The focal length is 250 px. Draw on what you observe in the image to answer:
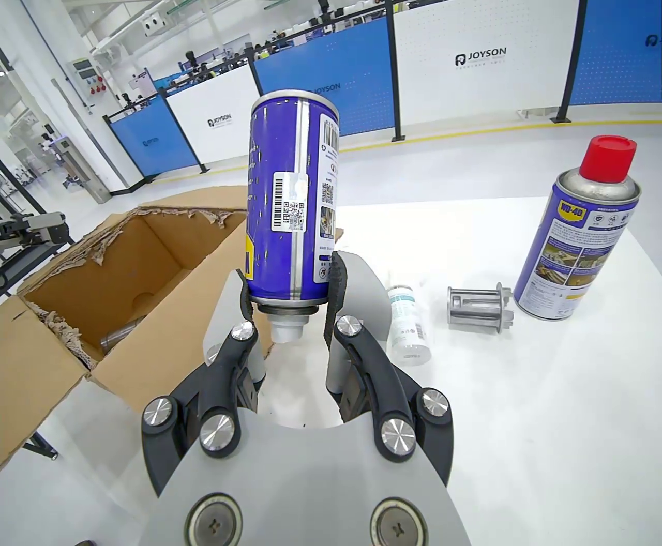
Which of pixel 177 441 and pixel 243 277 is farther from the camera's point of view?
pixel 243 277

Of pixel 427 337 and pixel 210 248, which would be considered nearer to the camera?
pixel 427 337

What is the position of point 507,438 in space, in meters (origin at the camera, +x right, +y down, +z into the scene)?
(0.182, 0.154, 0.210)

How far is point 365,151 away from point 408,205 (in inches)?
94.57

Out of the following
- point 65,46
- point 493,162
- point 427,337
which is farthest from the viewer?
point 65,46

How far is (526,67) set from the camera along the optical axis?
71.44 inches

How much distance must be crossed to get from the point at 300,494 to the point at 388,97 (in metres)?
3.00

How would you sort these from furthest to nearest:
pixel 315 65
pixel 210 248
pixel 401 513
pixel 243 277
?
1. pixel 315 65
2. pixel 210 248
3. pixel 243 277
4. pixel 401 513

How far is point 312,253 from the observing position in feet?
0.36

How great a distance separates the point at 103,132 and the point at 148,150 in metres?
0.64

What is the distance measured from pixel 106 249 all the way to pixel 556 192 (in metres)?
0.62

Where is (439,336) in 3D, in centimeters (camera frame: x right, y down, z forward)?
(15.9, 8.3, 29.9)

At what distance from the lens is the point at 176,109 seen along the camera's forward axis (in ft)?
10.68

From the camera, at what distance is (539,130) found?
1.93 meters

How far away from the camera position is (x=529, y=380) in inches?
9.30

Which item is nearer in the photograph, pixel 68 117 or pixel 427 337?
pixel 427 337

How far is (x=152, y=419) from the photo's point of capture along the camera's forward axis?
68 mm

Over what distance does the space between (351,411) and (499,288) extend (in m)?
0.28

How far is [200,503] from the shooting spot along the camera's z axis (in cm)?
4.9

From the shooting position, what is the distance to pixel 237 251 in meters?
0.28

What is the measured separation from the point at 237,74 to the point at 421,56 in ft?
6.35

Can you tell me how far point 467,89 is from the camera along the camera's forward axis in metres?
2.08

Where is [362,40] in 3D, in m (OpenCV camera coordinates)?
(0.490, -2.078, 2.117)
